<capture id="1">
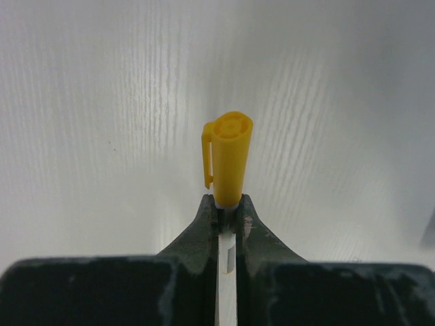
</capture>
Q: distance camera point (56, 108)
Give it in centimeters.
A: 17.2
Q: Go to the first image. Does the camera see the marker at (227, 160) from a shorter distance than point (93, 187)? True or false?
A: True.
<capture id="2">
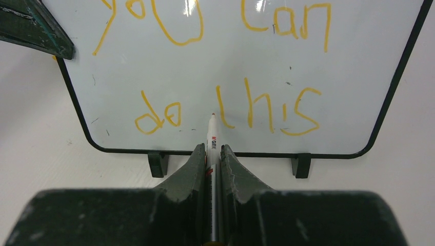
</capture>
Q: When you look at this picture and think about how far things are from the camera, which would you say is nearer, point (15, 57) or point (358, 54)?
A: point (358, 54)
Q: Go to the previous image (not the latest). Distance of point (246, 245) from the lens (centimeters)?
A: 8.3
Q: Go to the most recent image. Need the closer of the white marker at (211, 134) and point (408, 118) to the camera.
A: white marker at (211, 134)
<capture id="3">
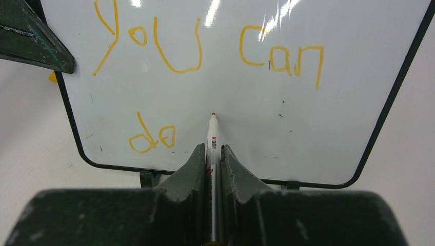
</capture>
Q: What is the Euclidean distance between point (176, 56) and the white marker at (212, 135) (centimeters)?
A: 8.0
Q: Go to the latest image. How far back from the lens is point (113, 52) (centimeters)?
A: 19.3
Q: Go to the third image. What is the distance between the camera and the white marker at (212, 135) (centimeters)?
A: 15.9
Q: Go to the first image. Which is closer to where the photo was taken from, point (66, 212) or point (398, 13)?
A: point (398, 13)
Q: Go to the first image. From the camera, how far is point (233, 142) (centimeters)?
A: 8.4
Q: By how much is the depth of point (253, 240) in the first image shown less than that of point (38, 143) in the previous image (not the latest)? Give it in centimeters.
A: 18.9
